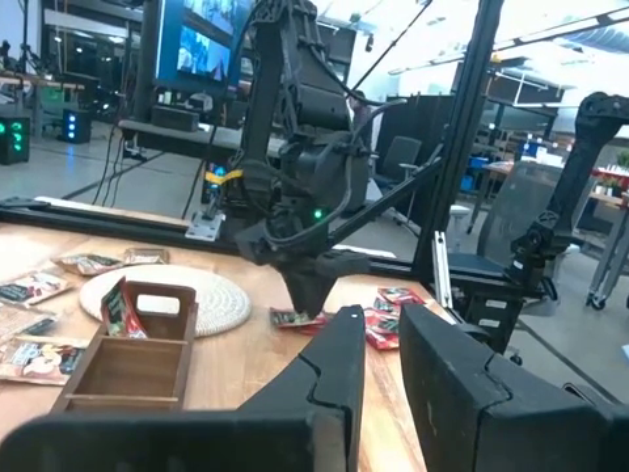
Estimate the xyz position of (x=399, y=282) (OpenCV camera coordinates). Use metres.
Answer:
(0.157, 0.086, 0.779)

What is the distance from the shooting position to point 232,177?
0.71 metres

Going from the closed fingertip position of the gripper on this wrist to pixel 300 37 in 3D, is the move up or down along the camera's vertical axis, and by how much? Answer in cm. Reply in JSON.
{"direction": "up", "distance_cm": 26.4}

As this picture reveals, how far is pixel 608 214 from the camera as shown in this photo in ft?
11.89

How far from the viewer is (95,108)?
4743 mm

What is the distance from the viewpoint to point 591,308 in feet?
10.82

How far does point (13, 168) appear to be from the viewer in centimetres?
392.7

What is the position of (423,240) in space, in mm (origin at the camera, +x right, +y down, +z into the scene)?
(212, 9, 809)

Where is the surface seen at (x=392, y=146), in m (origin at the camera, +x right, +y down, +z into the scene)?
(0.948, -1.085, 5.104)

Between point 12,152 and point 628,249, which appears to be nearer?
point 628,249

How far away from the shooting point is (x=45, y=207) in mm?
744

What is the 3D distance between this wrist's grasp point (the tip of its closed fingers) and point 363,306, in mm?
548

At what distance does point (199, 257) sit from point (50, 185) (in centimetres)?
358.9

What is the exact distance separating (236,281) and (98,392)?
0.32 metres

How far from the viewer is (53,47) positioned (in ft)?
14.74

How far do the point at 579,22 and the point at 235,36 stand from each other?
4.26m

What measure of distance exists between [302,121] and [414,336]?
1.320 feet

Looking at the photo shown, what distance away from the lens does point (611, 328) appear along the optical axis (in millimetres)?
2936

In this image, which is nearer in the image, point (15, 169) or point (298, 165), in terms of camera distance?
point (298, 165)

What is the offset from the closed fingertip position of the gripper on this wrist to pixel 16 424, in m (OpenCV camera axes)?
(-0.236, 0.118, 0.213)

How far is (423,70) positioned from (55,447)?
5.00 metres

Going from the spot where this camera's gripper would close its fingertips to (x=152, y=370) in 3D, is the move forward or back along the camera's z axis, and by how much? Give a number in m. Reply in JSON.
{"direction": "forward", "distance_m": 0.254}

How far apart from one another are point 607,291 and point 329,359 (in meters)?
4.04

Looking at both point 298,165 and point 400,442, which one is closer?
point 400,442

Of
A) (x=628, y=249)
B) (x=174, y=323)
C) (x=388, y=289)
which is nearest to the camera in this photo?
(x=174, y=323)

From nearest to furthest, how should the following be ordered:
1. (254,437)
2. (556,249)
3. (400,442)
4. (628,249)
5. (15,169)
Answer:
(254,437), (400,442), (556,249), (628,249), (15,169)

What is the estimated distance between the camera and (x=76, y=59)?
4547 mm
